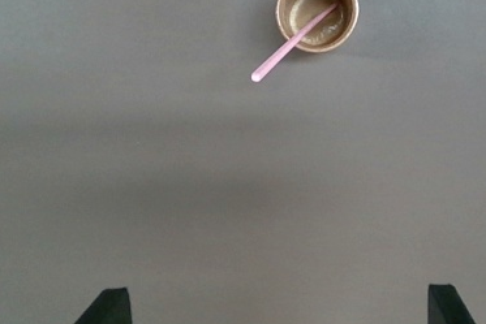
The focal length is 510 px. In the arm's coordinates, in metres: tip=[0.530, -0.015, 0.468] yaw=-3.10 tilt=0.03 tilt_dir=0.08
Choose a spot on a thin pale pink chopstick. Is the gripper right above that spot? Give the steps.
Thin pale pink chopstick: at (284, 51)
Spot straight below the gripper: (313, 115)
Gap right in the image ≈ -0.025 m
Gap up in the image ≈ 0.079 m
Image right, in the arm's axes = (cos(yaw), sin(yaw)) = (cos(-3.10), sin(-3.10)) = (-0.999, -0.042)
Image up, in the arm's axes = (-sin(yaw), cos(yaw)) = (0.042, -0.999)
Move = gap right × image right + gap up × image up = -0.025 × (-0.999, -0.042) + 0.079 × (0.042, -0.999) = (0.028, -0.078) m
Target = tip + move = (0.530, -0.015) + (0.028, -0.078) = (0.558, -0.093) m
Length of the move = √(0.028² + (-0.078)²) = 0.083 m
Lined up (within 0.02 m)? 0.083 ≥ 0.02, so no
